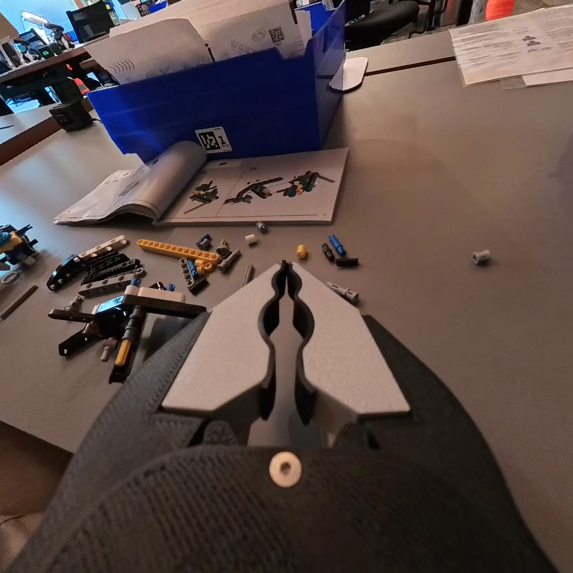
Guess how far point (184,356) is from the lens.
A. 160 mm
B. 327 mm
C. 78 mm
C
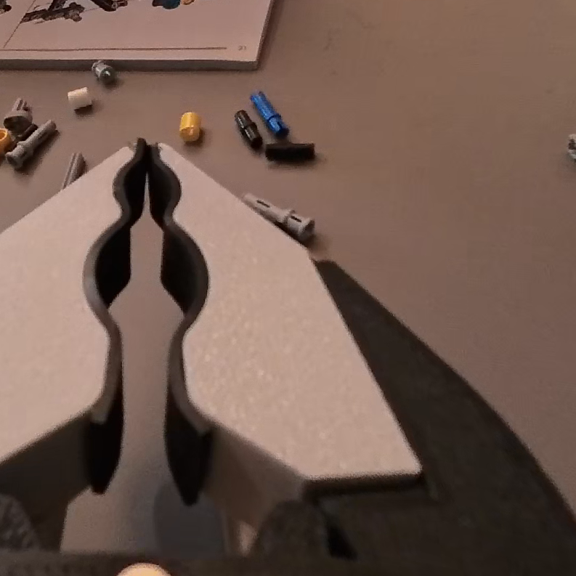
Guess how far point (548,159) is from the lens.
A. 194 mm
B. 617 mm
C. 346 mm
A
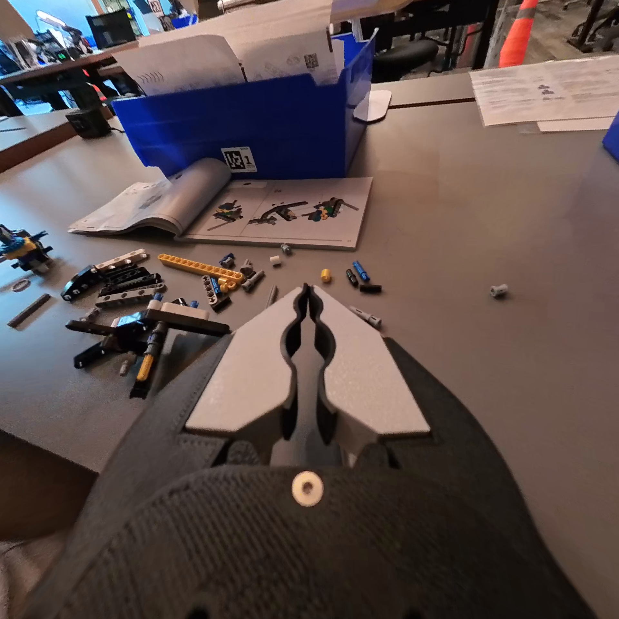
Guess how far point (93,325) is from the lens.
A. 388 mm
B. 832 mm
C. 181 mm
C
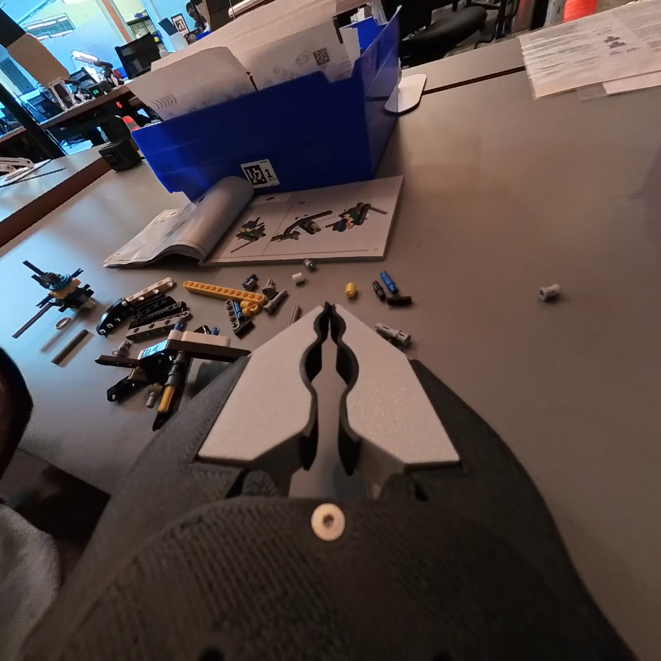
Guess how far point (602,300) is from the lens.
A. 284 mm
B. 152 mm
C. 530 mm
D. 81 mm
B
